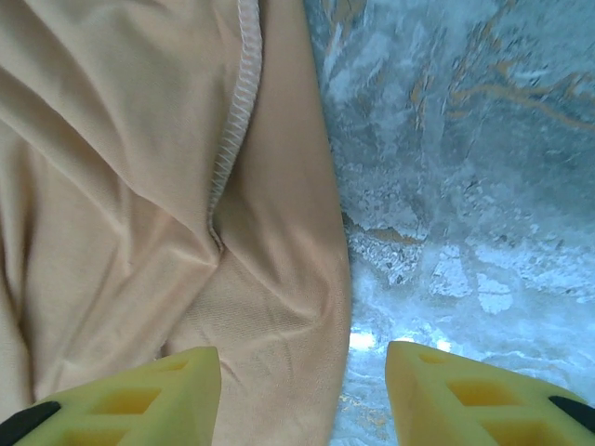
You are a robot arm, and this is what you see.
Report the cloth at (x=186, y=233)'s offset above or below the gripper's aim line in the tool frame.
Answer:
up 10 mm
Does the end effector need a leftward or rightward shift to align with the cloth at (x=186, y=233)?
Options: left | right
Answer:
left
Along the approach vector, what's the offset from the TCP to the cloth at (x=186, y=233)?
Options: 53 mm | 92 mm
Answer:
53 mm
